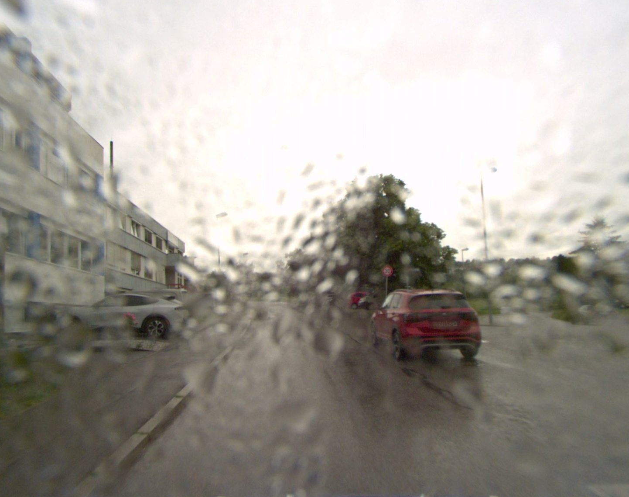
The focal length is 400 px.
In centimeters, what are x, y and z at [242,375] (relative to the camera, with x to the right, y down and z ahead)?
(-153, 268, 800)

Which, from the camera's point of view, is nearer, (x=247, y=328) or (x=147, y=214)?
(x=247, y=328)

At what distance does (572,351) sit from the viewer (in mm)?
10152

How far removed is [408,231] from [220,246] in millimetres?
12706

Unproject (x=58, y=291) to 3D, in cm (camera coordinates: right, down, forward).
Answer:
(-985, 164, 1458)

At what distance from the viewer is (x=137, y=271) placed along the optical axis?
32753 mm

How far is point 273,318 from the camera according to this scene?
27617mm

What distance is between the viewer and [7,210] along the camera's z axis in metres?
12.5

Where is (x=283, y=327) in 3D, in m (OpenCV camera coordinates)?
(-1.58, 3.98, 19.39)

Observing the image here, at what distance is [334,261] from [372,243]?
254 inches

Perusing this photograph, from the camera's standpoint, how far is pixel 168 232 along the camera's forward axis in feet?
138

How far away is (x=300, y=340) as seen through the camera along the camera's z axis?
14381 millimetres

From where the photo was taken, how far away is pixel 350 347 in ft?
39.9

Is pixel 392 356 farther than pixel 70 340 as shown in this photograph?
No

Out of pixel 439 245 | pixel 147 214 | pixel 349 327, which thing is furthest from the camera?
pixel 147 214

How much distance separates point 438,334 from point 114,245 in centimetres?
2725

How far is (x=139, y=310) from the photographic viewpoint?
13.2 meters

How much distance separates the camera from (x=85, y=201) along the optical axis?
59.2ft

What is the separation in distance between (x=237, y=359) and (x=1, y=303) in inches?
260

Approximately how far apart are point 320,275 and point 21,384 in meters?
45.2

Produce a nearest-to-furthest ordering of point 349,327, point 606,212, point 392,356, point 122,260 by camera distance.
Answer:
1. point 392,356
2. point 349,327
3. point 122,260
4. point 606,212

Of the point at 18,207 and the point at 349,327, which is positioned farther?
the point at 349,327

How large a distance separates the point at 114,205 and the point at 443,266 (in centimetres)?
2350
